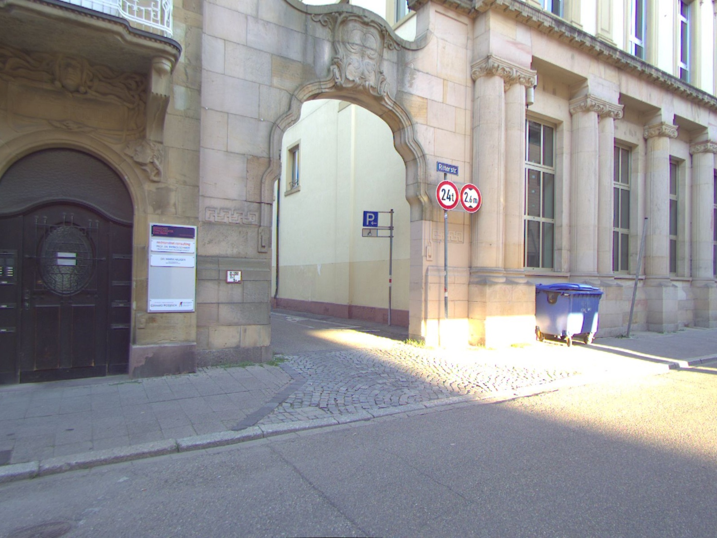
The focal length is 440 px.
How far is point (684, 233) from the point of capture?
51.3ft

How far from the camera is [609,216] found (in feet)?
40.2

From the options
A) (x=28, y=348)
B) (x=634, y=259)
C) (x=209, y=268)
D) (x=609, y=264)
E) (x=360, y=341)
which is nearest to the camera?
(x=28, y=348)

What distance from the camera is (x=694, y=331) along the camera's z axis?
13.0m

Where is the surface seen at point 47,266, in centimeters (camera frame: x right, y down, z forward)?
(-407, -3, 558)

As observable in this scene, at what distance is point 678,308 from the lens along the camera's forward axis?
1497 cm

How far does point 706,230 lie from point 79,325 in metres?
18.2

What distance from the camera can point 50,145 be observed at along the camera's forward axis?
5.66 m

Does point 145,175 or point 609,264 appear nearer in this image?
point 145,175

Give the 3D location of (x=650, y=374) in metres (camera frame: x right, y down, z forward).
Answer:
(4.92, 1.71, 7.70)

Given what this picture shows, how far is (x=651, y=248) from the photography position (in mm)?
13687

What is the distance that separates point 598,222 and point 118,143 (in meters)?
11.5

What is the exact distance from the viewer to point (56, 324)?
566 centimetres

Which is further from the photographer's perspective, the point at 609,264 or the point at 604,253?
the point at 609,264

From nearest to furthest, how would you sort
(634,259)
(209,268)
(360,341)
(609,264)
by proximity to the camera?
(209,268), (360,341), (634,259), (609,264)

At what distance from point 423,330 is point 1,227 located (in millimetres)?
7178

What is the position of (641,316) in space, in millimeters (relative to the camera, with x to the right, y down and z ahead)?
(8521, 1388, 13716)

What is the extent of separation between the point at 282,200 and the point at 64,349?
13.3 m

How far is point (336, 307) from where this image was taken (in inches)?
564

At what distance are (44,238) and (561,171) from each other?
1162 centimetres

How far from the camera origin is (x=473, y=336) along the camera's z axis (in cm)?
953

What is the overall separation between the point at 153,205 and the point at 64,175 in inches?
241

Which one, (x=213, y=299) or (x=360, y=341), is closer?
(x=213, y=299)
